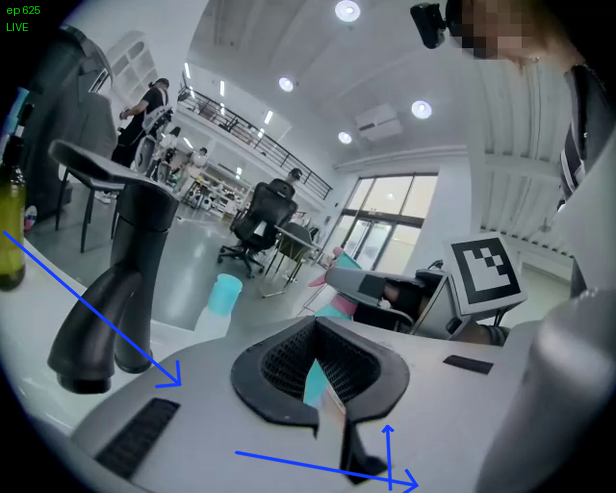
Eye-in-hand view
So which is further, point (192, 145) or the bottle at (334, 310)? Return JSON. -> {"estimate": "point (192, 145)"}
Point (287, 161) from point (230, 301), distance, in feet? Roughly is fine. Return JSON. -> {"estimate_ft": 21}
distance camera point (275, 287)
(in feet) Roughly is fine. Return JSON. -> {"estimate_ft": 6}
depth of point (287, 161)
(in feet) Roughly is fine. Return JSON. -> {"estimate_ft": 18}
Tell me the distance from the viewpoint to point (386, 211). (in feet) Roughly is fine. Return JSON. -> {"estimate_ft": 14}
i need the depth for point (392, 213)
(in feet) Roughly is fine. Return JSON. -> {"estimate_ft": 14}
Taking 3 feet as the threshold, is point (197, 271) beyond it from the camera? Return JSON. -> {"estimate": true}
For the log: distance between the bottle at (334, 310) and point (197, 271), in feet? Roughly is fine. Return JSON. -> {"estimate_ft": 5}
